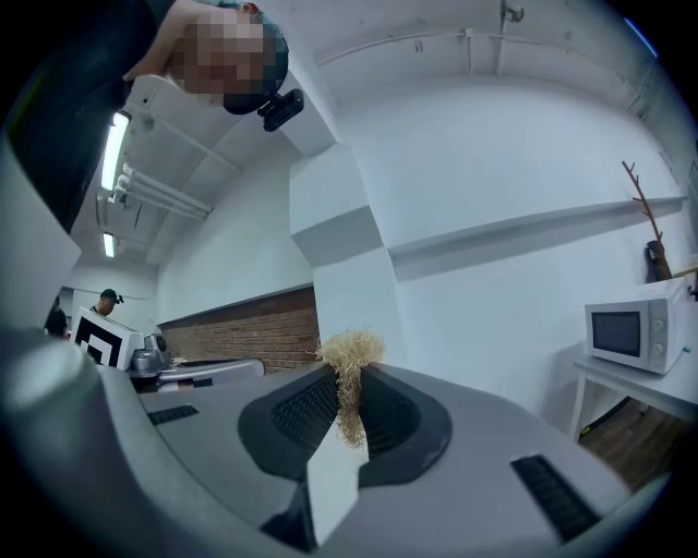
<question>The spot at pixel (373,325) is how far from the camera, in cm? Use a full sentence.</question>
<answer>The distance from the camera to the spot at pixel (373,325) is 67.8 centimetres.</answer>
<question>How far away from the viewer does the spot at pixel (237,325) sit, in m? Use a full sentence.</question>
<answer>From the viewpoint of this photo, the spot at pixel (237,325) is 1.297 metres away.</answer>
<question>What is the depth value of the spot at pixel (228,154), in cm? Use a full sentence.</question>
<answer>The camera is separated from the spot at pixel (228,154) by 139.4 centimetres.</answer>
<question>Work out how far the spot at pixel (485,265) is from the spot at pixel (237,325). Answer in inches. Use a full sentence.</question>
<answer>The straight-line distance between the spot at pixel (485,265) and the spot at pixel (237,325) is 72.2 inches.</answer>
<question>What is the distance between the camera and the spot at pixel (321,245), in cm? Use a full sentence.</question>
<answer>From where the picture was taken, the spot at pixel (321,245) is about 76.2 centimetres away.</answer>
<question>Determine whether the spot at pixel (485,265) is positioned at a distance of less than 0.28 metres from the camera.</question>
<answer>No</answer>
